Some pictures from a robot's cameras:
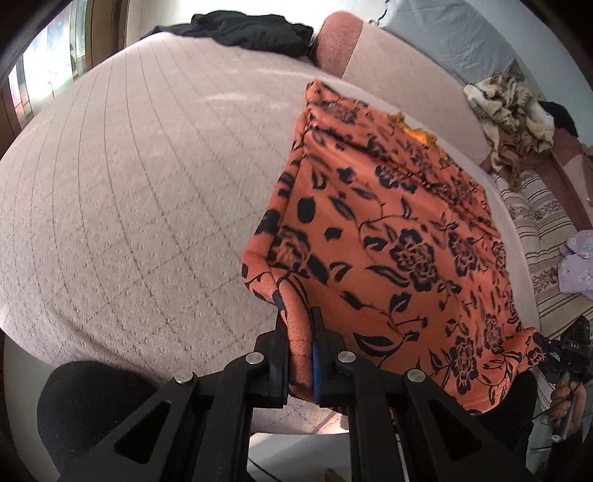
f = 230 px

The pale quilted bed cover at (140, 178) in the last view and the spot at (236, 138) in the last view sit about 0.108 m from each other.
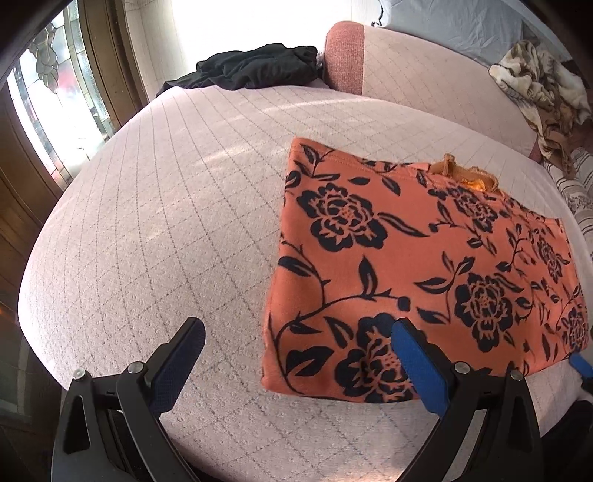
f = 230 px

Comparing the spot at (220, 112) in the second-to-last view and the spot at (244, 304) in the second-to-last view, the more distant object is the spot at (220, 112) in the second-to-last view.
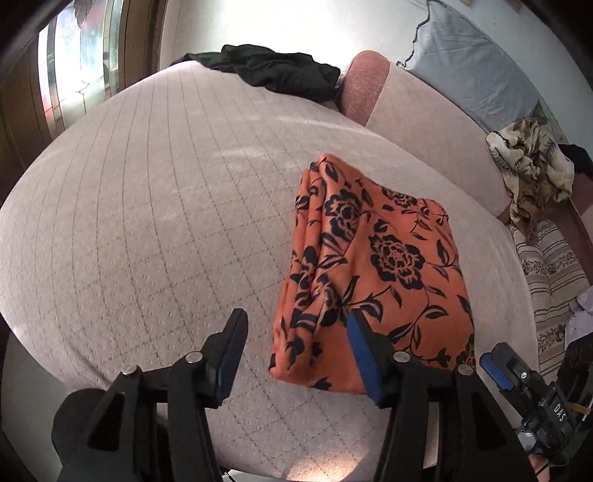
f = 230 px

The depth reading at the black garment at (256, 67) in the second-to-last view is 0.377 m.
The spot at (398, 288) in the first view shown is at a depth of 0.184 m.
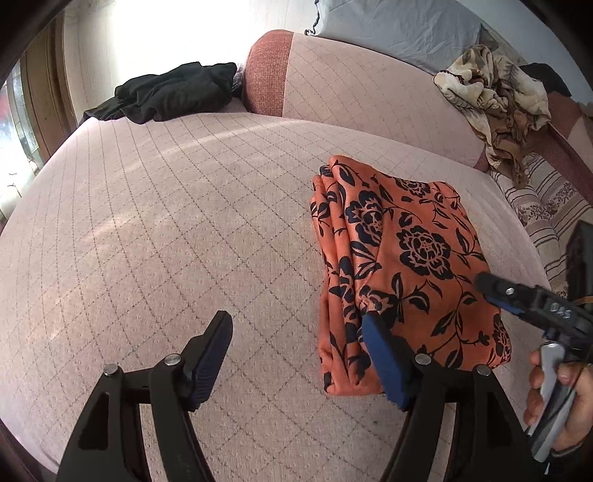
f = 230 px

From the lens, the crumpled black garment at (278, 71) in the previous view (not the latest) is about 0.403 m away.
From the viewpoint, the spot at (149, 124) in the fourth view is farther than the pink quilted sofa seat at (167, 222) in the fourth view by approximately 0.111 m.
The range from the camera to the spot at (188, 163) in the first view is 0.174 m.
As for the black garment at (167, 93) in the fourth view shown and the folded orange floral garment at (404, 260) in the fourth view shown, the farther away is the black garment.
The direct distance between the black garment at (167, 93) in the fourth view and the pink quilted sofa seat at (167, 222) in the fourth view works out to 0.325 m.
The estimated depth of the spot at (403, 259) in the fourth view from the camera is 0.191 m.
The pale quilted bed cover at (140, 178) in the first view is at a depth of 0.150 m.
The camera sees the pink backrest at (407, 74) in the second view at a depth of 0.385 m.
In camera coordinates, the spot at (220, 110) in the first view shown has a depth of 0.228 m.
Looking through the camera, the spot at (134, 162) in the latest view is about 0.283 m away.
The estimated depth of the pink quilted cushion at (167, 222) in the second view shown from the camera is 0.212 m.
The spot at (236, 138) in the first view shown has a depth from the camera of 0.210 m.
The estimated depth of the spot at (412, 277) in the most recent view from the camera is 0.180 m.
